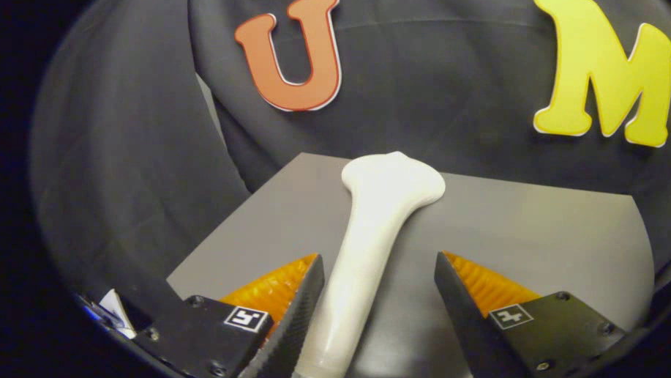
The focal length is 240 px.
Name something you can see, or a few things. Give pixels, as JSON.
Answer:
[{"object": "black cloth wall", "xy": [126, 140]}, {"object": "grey table", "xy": [543, 235]}, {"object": "white garment steamer", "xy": [375, 228]}]

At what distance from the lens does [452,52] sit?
10.63 inches

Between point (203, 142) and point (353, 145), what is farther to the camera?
point (203, 142)

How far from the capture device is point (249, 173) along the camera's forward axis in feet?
2.411

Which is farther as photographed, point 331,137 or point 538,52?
point 331,137

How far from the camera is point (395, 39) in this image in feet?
0.972

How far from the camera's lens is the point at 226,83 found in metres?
0.508

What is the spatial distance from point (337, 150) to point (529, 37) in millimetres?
465

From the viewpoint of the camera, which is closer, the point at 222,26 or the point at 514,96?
the point at 514,96

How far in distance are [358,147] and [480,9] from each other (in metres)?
0.391

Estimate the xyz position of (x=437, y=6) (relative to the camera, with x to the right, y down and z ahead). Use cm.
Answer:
(13.6, -31.5, 22.2)

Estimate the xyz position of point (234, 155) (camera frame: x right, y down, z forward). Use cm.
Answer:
(-33.1, -11.1, 70.5)

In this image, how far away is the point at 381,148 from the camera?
467mm

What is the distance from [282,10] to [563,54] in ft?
1.718

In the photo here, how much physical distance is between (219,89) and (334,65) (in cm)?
35.0

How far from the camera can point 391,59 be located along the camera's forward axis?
1.068ft

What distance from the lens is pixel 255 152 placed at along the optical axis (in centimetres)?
65.0

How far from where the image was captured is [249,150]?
655 mm
